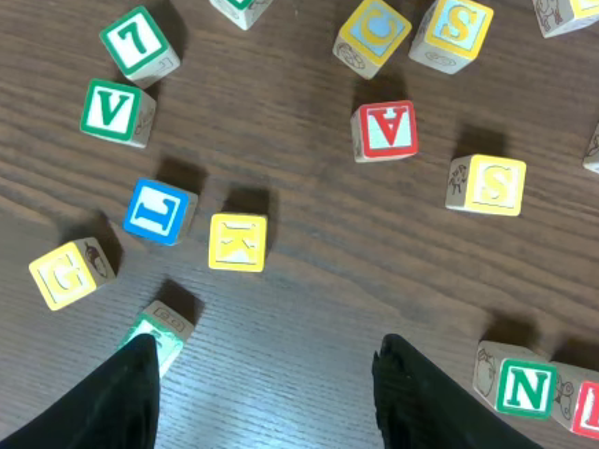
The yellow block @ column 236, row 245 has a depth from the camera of 0.243 m.
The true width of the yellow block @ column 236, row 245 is 0.031 m.
